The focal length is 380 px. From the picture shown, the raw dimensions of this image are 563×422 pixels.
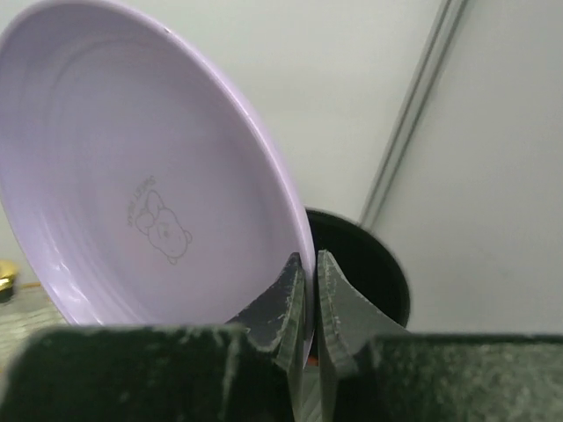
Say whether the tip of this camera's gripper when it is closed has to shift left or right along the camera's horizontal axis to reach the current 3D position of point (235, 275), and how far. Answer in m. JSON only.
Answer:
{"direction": "left", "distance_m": 0.034}

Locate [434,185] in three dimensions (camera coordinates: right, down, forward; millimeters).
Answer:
(243, -40, 584)

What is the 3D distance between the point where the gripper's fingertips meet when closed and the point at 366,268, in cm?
32.3

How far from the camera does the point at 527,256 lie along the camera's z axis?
43.9 centimetres

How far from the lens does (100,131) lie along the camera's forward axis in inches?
7.65

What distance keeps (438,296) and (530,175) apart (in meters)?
0.24

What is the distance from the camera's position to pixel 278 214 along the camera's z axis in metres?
0.15

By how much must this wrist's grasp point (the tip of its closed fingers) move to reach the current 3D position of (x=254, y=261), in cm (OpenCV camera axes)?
(-2.4, 0.4, 2.4)

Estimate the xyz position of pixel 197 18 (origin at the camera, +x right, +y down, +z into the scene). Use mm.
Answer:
(-99, -230, 465)

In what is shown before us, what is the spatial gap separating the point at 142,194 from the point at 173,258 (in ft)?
0.12

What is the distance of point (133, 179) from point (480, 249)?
18.55 inches

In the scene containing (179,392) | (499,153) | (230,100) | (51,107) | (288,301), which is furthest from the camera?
(499,153)

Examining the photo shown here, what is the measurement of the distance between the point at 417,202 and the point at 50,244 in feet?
1.76

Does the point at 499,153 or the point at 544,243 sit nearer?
the point at 544,243

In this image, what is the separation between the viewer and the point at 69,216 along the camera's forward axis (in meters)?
0.23

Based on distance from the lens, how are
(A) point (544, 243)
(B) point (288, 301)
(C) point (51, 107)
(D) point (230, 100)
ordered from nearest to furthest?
(B) point (288, 301)
(D) point (230, 100)
(C) point (51, 107)
(A) point (544, 243)

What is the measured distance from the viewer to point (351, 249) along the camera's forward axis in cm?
46.8

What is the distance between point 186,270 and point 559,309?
425 millimetres

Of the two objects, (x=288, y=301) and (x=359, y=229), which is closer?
(x=288, y=301)

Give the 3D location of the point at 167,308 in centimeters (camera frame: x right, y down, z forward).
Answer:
(-6.4, 5.5, 22.2)

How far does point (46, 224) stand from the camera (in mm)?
229

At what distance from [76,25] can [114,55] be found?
1.6 cm

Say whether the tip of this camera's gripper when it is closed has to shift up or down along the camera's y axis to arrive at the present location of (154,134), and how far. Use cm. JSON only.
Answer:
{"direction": "up", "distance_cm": 5.4}

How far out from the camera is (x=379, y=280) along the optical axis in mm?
439

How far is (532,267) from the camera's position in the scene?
1.419 ft

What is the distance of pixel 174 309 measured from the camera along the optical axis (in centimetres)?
21.9

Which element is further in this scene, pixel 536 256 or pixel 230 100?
pixel 536 256
